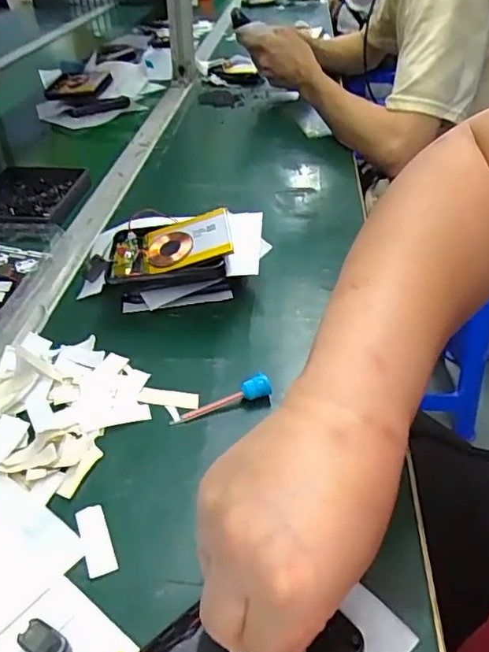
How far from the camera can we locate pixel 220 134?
88.3 centimetres

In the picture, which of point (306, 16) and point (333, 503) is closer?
point (333, 503)

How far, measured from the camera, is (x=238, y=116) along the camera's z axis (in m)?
0.951

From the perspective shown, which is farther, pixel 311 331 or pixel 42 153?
pixel 42 153

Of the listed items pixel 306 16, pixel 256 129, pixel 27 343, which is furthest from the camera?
pixel 306 16

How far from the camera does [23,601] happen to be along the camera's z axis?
285 millimetres

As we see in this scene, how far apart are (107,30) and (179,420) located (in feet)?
6.723

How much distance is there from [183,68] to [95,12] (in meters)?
1.244

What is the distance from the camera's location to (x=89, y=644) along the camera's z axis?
26.9 cm

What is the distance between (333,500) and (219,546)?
0.157ft

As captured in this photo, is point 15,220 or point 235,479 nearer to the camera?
point 235,479

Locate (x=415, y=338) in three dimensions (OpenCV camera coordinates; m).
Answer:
(0.082, 0.006, 0.258)

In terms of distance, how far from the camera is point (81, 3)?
205.9cm

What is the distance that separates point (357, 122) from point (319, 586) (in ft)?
2.346

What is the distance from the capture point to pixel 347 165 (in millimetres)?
764

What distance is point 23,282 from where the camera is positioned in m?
0.525

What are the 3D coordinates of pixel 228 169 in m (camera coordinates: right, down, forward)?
(-0.022, -0.219, 0.762)

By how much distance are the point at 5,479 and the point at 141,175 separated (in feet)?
1.630

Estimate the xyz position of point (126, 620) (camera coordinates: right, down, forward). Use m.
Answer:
(-0.061, 0.153, 0.280)

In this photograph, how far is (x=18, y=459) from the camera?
355 mm

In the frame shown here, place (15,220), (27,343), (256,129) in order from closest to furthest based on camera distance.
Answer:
(27,343) < (15,220) < (256,129)

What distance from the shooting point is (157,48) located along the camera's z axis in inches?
55.20

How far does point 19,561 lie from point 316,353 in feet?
0.665
